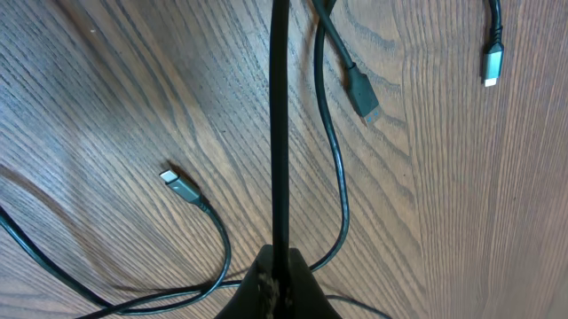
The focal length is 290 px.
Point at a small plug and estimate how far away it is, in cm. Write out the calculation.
Pixel: (359, 88)
Edges: (350, 99), (373, 90)
Size in pixels = √((373 - 350)² + (99 - 90)²) = 25 px
Real size ≈ 1.6 cm
Distance from the camera = focal length × real size / size in pixels = 290 × 1.6 / 25 = 18.6 cm
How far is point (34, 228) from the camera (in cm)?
17.2
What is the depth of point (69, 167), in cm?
15.9
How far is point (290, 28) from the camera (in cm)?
15.4
